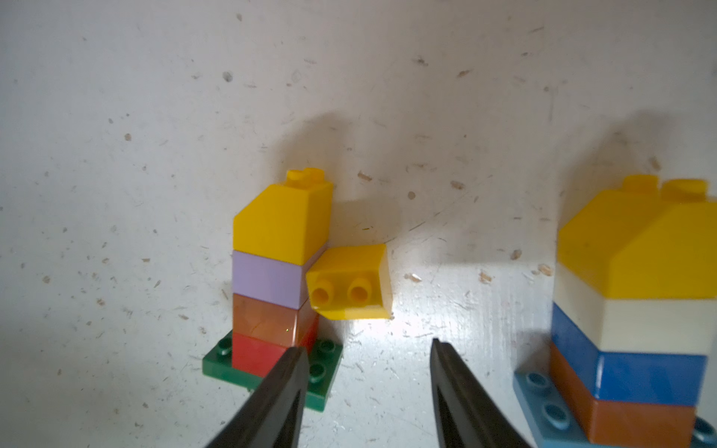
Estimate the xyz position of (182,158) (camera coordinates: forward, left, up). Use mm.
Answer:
(138, 100, 31)

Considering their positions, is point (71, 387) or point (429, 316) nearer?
point (429, 316)

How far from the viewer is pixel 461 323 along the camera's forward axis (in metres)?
0.133

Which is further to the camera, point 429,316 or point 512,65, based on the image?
point 429,316

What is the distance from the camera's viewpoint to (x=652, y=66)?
99 millimetres

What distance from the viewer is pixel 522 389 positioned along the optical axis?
0.123 meters

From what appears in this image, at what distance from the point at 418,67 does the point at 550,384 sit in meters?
0.153

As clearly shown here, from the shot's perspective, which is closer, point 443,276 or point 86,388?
point 443,276

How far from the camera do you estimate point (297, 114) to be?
12.4 cm

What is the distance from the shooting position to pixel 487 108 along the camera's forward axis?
0.363ft

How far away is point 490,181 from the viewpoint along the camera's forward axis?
0.116 meters

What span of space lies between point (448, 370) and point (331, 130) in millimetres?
104

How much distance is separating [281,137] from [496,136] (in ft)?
0.335

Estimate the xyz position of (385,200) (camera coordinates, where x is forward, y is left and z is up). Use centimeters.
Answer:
(12.6, -1.1, 0.9)

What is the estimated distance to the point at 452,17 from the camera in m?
0.106

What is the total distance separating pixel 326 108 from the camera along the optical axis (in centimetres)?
12.1

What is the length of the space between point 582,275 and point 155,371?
258 mm

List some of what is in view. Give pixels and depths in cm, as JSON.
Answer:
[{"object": "loose yellow brick", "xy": [349, 283], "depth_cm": 10.3}]
